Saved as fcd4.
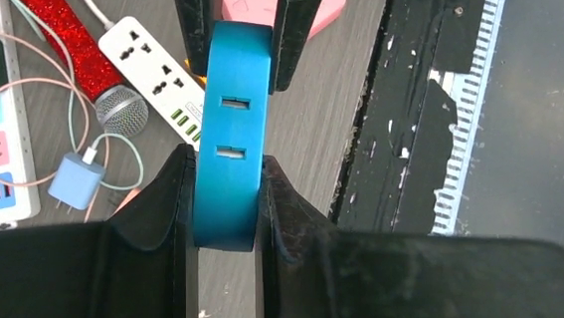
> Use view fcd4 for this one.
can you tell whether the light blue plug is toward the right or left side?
left
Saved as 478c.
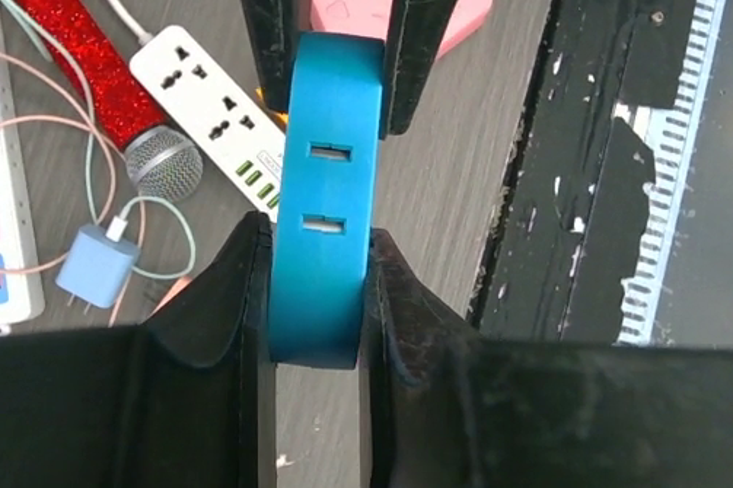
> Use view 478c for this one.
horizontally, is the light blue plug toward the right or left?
left
